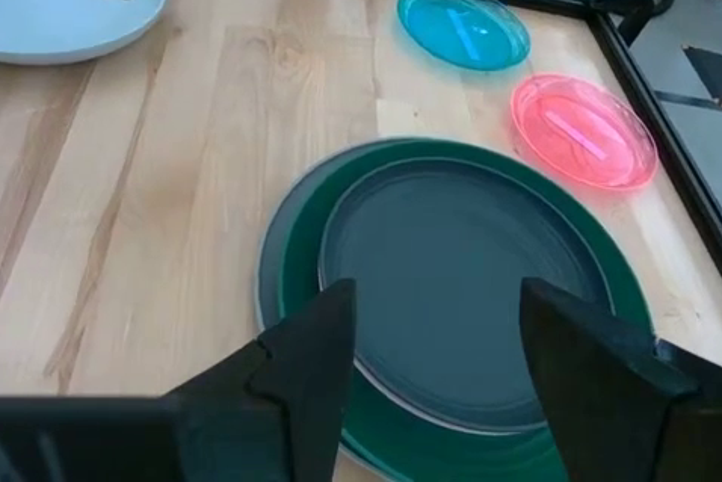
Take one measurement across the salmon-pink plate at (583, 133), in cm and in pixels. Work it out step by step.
True span: about 15.9 cm
Opposite edges: (513, 97), (656, 168)
Span in the image = sqrt((656 - 513)^2 + (168 - 97)^2) = 160 px
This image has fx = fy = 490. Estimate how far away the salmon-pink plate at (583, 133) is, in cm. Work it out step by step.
Distance from the camera = focal length * true span / span in the image = 490 * 15.9 / 160 = 48.7 cm
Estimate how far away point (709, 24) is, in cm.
295.3
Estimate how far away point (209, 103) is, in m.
0.398
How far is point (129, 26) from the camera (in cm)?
41.1
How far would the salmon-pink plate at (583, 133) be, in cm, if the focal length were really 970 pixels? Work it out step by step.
Distance from the camera = focal length * true span / span in the image = 970 * 15.9 / 160 = 96.4 cm
